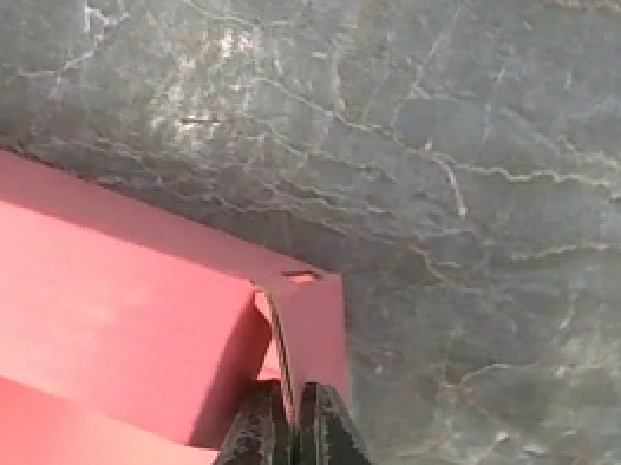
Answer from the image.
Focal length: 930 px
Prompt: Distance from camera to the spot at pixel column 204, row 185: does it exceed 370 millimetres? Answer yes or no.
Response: No

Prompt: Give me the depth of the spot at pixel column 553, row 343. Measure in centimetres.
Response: Close to 19.3 centimetres.

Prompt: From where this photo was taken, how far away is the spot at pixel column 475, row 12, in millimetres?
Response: Depth: 190 millimetres.

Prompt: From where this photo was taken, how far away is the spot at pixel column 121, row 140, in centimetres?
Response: 20.6 centimetres or so.

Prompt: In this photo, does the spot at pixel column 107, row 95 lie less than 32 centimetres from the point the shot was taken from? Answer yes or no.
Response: Yes

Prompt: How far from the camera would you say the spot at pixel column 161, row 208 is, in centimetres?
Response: Maybe 20.6 centimetres.

